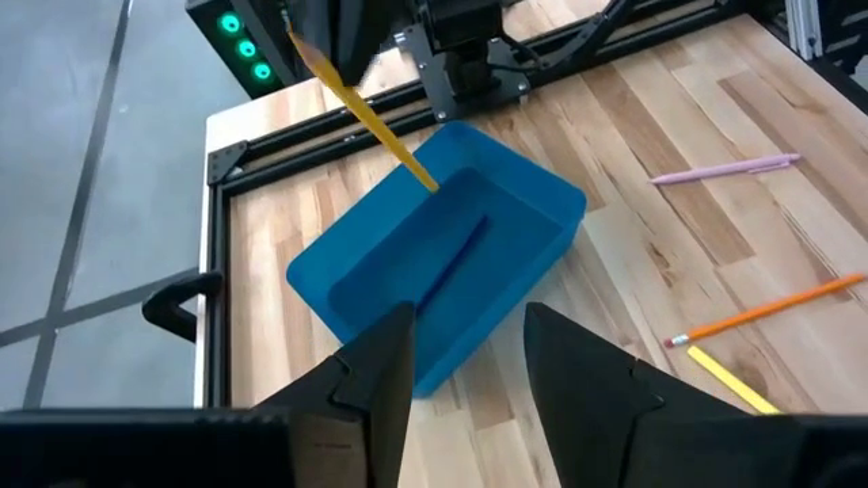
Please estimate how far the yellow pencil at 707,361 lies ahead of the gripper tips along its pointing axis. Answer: approx. 22.4 centimetres
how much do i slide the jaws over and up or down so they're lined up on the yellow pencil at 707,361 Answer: right by 22.2 centimetres, then down by 16.4 centimetres
